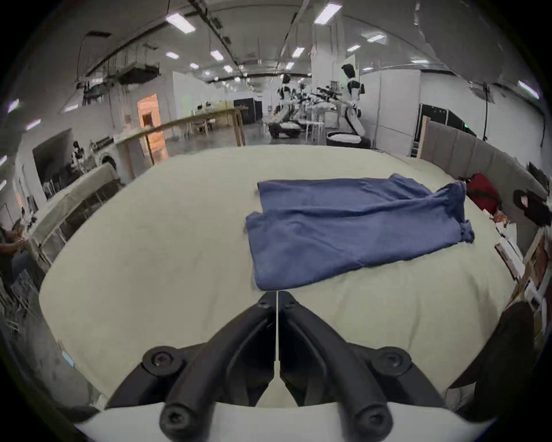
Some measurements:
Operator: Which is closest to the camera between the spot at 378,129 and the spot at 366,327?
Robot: The spot at 366,327
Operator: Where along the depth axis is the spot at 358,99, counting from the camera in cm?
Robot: 177 centimetres
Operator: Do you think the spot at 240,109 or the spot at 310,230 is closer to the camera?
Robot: The spot at 310,230
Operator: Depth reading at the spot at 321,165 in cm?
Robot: 62 centimetres
